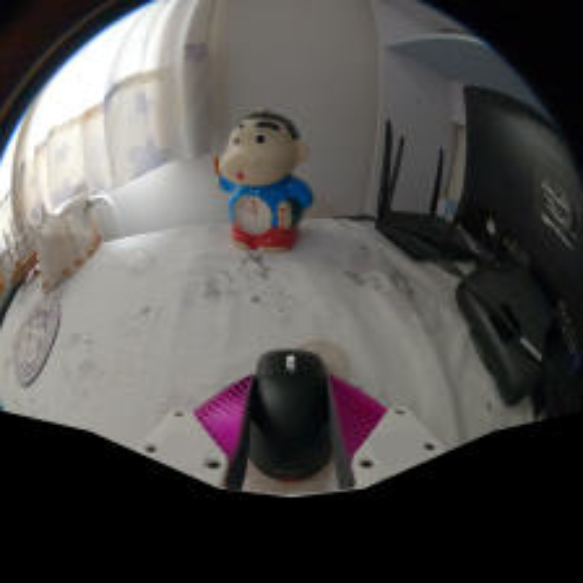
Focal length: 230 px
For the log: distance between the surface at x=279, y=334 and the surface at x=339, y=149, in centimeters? 54.5cm
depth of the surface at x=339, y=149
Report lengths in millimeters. 534mm
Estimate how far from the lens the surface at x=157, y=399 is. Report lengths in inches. 6.9in
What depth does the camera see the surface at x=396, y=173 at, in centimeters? 38.3cm
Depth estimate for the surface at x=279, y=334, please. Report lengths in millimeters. 246mm
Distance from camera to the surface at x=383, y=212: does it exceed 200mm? yes
